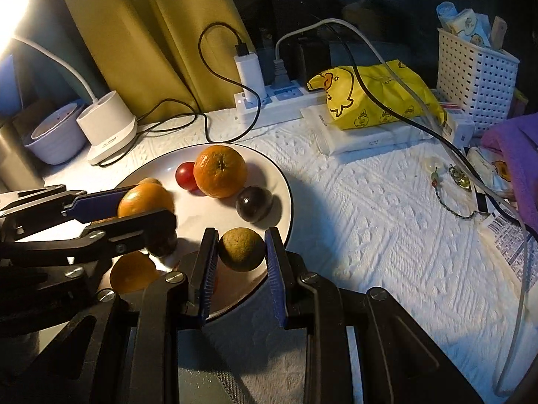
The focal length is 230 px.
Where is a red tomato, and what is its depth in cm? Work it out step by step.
Position in the image: (184, 174)
Edge pixels: (183, 162), (187, 190)
Size in the image = sqrt((187 - 183)^2 + (190 - 162)^2) = 28 px
Actual size: about 2.5 cm
Depth = focal length * actual size / size in the image = 230 * 2.5 / 28 = 20.5 cm
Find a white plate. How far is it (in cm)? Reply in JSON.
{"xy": [199, 212], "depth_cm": 19.6}
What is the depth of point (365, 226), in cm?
15.0
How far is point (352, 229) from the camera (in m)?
0.152
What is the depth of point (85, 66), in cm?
30.1
